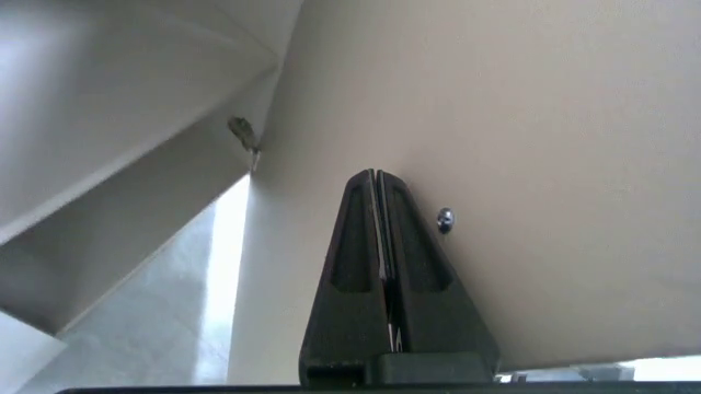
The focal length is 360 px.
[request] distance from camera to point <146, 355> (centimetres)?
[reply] 59.0 cm.
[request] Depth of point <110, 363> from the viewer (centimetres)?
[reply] 55.9 cm.
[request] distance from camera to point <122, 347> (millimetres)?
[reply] 572 mm.
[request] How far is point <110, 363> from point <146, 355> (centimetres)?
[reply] 5.0 cm.
